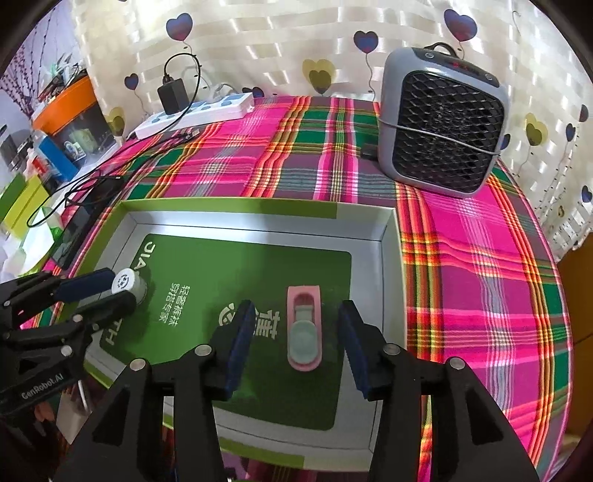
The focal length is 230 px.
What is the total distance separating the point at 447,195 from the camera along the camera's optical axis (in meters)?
0.190

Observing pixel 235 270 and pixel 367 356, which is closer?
pixel 367 356

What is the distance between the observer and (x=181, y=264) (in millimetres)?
163

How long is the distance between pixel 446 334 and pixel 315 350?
89 millimetres

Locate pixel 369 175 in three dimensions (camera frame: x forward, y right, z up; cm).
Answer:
(20.2, 7.1, 7.0)

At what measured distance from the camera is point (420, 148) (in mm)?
156

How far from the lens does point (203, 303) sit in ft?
0.471

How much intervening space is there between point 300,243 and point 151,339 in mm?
131

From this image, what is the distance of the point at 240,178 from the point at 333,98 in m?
0.270

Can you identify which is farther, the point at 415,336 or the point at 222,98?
the point at 222,98

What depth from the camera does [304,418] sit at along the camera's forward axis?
10.0 cm

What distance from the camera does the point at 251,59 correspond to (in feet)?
1.017

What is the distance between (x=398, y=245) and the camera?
0.118m

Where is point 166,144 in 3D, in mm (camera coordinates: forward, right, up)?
(307, -212, 174)

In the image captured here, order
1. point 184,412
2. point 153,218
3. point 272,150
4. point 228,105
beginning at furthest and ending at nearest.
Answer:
point 228,105
point 272,150
point 153,218
point 184,412

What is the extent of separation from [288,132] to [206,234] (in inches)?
7.16

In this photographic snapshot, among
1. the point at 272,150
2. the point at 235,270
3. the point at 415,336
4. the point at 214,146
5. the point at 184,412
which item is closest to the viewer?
the point at 184,412

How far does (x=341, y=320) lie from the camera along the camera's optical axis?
0.357ft

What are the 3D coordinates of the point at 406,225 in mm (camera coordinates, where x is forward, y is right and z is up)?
(170, 91, 19)

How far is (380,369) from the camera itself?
0.069 m

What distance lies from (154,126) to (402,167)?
17.03 inches

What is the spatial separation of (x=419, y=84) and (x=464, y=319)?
0.559ft

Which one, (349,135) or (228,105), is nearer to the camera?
(349,135)
